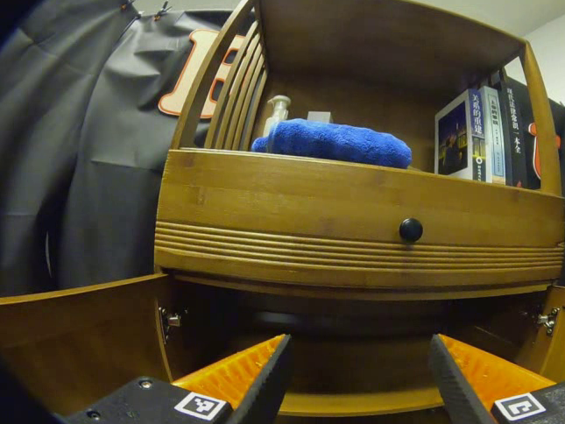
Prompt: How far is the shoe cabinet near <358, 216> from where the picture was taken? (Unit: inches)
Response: 7.8 inches

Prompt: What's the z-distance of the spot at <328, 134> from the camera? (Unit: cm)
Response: 22.0 centimetres

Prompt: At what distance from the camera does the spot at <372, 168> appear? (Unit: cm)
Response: 19.3 centimetres

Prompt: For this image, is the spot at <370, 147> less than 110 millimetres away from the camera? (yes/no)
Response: no

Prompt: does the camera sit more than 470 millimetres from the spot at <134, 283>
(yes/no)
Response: no

